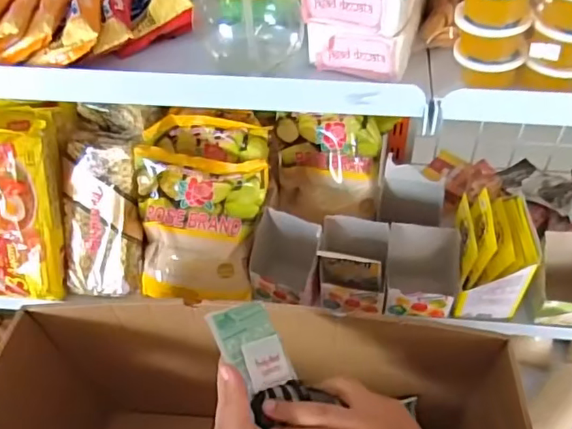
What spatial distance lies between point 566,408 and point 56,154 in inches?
38.78

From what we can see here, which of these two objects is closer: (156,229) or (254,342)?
(254,342)

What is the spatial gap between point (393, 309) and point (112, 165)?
405mm

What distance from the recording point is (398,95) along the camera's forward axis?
423 millimetres

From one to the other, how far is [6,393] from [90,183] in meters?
0.271

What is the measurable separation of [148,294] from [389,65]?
0.453m

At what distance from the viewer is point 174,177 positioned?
687mm

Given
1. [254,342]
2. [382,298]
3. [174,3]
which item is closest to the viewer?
[254,342]

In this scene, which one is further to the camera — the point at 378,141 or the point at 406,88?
the point at 378,141

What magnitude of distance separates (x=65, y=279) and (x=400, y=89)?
1.708 ft

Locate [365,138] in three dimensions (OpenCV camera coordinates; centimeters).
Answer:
(10.7, -10.2, 69.6)

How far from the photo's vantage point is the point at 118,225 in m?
0.689

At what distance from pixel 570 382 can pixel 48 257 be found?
0.948m

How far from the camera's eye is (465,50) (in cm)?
41.0

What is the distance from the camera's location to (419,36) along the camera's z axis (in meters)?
0.469

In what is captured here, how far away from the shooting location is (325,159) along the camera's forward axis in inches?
28.83

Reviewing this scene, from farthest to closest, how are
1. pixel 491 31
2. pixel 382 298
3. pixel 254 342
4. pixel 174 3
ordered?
pixel 382 298
pixel 174 3
pixel 254 342
pixel 491 31

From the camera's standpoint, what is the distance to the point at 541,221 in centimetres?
72.9

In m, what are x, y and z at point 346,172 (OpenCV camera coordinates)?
(0.085, -0.058, 0.717)

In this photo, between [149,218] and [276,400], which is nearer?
[276,400]

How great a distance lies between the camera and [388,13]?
0.402 m

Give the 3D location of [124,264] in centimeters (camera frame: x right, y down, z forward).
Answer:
(-21.2, 6.6, 70.7)

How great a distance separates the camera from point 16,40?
45.7cm
